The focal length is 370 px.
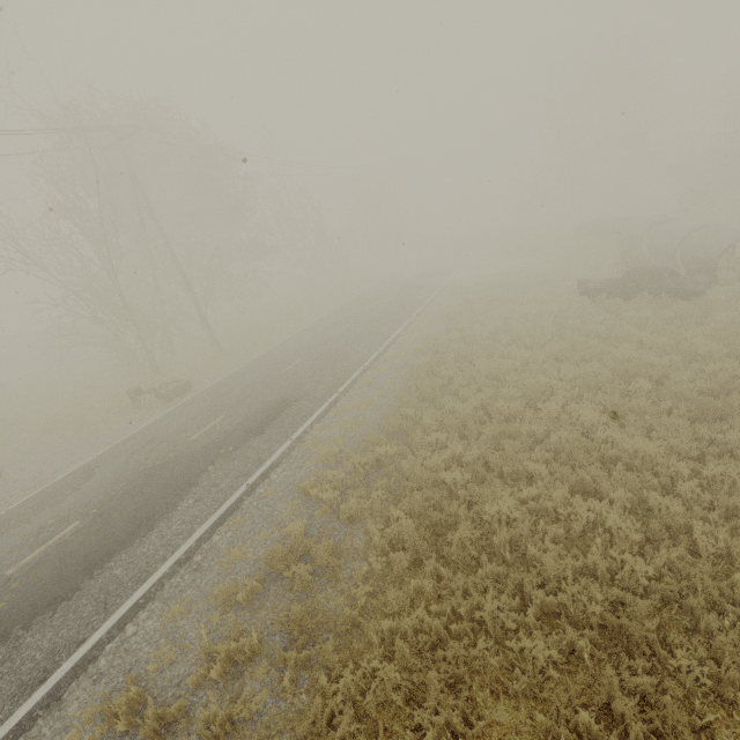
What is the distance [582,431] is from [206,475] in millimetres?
9655

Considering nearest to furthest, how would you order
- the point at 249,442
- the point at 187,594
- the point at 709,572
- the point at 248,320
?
the point at 709,572, the point at 187,594, the point at 249,442, the point at 248,320

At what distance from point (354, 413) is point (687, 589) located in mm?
8529

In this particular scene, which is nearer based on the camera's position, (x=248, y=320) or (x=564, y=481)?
(x=564, y=481)

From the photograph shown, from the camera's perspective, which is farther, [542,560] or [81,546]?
[81,546]

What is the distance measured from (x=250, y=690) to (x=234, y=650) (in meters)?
0.58

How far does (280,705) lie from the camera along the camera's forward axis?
16.3 ft

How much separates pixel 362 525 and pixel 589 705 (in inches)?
167

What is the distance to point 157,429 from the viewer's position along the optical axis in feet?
44.2

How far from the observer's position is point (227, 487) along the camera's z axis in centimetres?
933

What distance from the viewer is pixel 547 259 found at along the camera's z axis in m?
24.7

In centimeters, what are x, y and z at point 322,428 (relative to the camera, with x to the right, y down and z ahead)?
(-148, 180, 1138)

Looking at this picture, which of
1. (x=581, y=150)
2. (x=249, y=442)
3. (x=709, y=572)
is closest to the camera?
(x=709, y=572)

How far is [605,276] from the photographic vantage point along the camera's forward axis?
778 inches

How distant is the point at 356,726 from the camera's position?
4484mm

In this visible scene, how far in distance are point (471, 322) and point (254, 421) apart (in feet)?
33.8

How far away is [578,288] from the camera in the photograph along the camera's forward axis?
701 inches

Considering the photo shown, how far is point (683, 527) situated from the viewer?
6.05 meters

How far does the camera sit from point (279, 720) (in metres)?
4.81

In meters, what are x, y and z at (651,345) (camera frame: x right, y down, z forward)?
(8.74, -0.77, 11.49)

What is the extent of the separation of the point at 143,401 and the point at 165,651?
1194cm

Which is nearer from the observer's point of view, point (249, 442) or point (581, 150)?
point (249, 442)

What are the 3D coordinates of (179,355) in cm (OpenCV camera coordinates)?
(-1190, -90, 2316)
